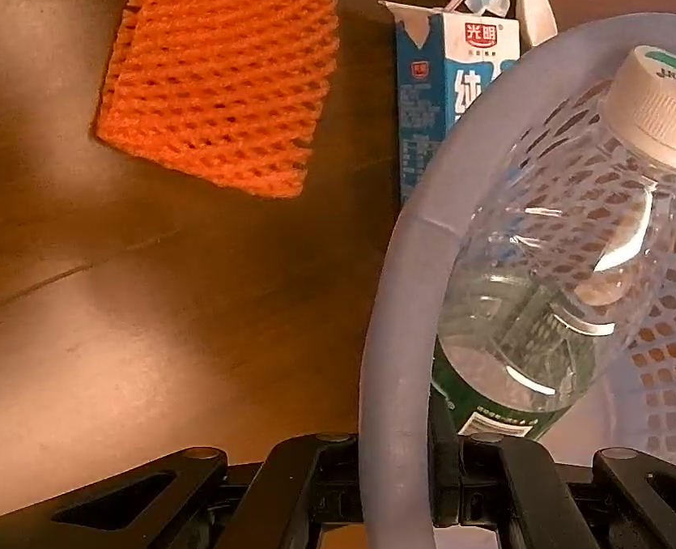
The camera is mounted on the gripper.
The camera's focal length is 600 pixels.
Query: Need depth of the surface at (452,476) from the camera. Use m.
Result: 0.092
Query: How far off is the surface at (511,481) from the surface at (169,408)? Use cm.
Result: 19.9
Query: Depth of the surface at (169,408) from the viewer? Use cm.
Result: 25.1
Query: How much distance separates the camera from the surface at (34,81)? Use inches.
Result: 7.7
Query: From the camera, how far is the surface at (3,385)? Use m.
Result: 0.211
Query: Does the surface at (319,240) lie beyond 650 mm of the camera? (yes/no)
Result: no
